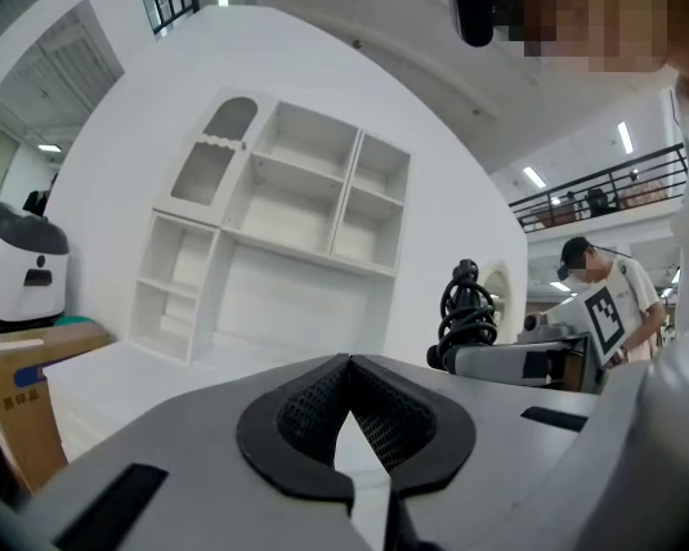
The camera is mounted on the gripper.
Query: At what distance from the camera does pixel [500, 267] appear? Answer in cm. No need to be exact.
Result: about 140 cm
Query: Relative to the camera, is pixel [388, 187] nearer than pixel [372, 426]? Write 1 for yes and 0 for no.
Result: 0
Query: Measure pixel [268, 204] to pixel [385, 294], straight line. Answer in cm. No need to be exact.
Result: about 67 cm
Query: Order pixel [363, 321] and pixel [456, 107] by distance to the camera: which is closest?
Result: pixel [363, 321]
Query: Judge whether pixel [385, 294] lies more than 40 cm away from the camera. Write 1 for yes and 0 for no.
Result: 1
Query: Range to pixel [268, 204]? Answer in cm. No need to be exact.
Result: about 82 cm
